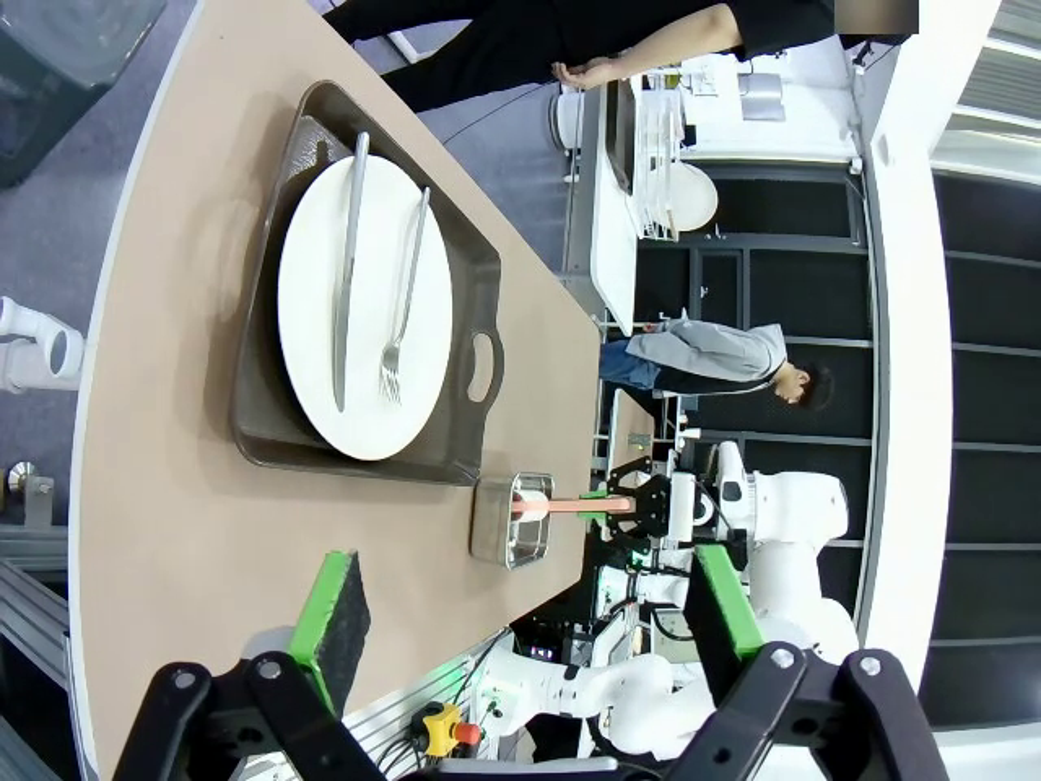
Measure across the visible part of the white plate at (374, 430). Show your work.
Real size ≈ 23.7 cm
Edge pixels: (365, 174), (365, 459)
Size in the image = 459 − 174 = 285 px
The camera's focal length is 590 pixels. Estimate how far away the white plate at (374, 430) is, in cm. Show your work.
Distance from the camera = focal length × real size / size in the image = 590 × 23.7 / 285 = 49.1 cm
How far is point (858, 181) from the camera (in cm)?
401.6
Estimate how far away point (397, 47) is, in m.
1.84
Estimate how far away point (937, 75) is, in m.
2.69
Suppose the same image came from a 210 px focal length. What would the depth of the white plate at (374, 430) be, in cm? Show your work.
Distance from the camera = focal length × real size / size in the image = 210 × 23.7 / 285 = 17.5 cm
